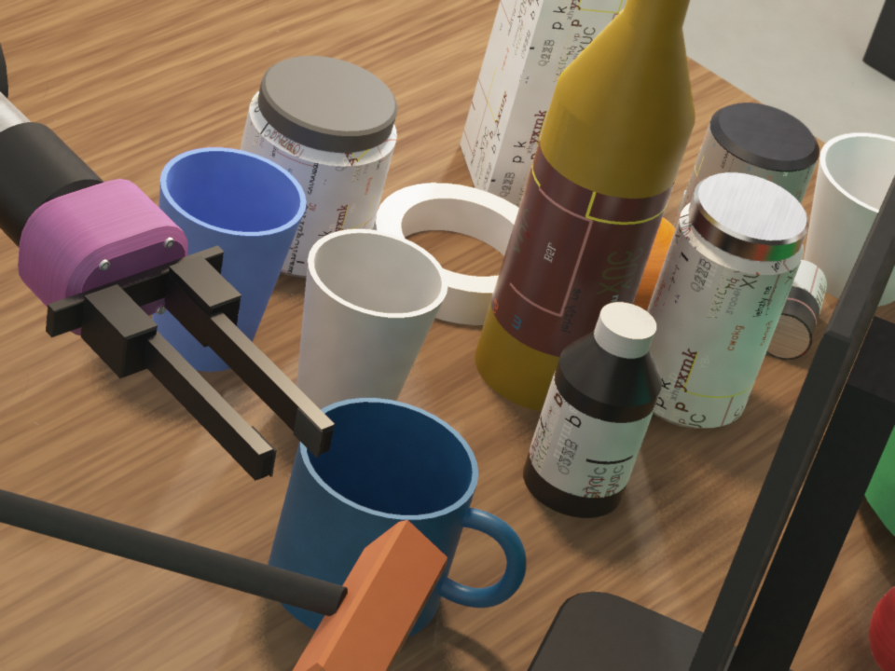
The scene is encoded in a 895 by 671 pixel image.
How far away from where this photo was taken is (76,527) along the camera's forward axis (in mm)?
1004

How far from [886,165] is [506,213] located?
252mm

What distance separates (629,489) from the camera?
1.472 m

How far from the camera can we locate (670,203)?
1705 millimetres

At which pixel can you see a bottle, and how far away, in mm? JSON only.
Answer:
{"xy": [596, 416], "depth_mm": 1401}

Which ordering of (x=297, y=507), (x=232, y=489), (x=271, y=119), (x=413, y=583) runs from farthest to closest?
1. (x=271, y=119)
2. (x=232, y=489)
3. (x=297, y=507)
4. (x=413, y=583)

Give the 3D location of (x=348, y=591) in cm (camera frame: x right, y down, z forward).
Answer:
(-3.7, 9.4, 99.3)

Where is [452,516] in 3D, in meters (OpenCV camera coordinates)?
(0.002, 0.087, 1.297)

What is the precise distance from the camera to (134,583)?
1.326 meters

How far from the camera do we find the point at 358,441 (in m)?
1.360

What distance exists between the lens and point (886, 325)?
1.148 m

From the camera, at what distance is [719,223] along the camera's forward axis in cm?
144.9

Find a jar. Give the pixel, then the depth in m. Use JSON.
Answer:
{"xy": [722, 295], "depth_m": 1.464}

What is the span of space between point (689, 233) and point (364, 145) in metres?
0.188

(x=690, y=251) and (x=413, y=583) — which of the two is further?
(x=690, y=251)

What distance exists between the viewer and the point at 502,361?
150.0 cm

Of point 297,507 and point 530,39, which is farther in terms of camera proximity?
point 530,39

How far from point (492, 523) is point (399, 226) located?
31.0 cm

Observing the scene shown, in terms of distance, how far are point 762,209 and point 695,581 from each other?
0.208 m
